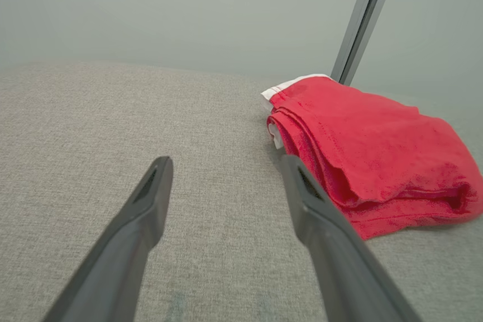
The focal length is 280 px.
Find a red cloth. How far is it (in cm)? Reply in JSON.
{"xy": [386, 156], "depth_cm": 20.8}
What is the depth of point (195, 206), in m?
0.203
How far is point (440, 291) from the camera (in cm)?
17.1
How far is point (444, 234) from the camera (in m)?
0.204
